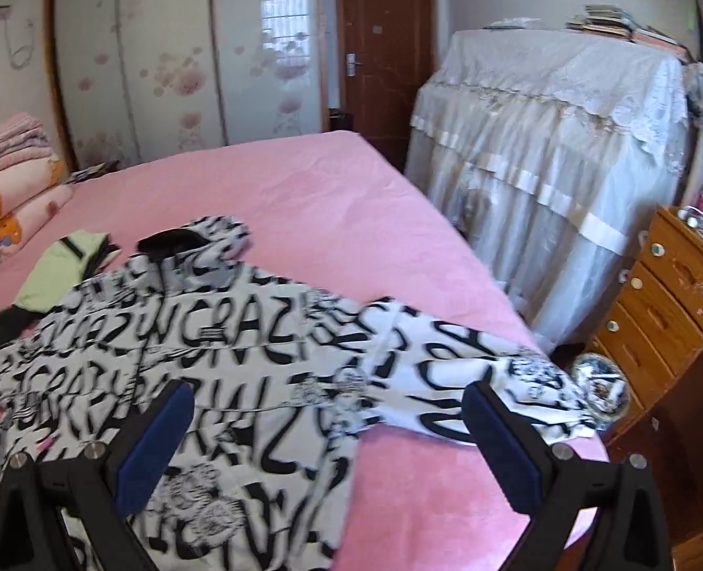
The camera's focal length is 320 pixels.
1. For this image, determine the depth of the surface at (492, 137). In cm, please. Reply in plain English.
Approximately 110.8 cm.
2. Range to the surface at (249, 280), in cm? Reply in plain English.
Approximately 56.8 cm.
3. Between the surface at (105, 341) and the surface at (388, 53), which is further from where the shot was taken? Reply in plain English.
The surface at (388, 53), by depth.
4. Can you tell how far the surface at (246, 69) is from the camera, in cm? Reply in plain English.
Somewhere near 173.3 cm.
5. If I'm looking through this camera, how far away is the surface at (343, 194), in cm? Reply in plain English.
88.0 cm.
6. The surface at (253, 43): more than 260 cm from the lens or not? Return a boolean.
false
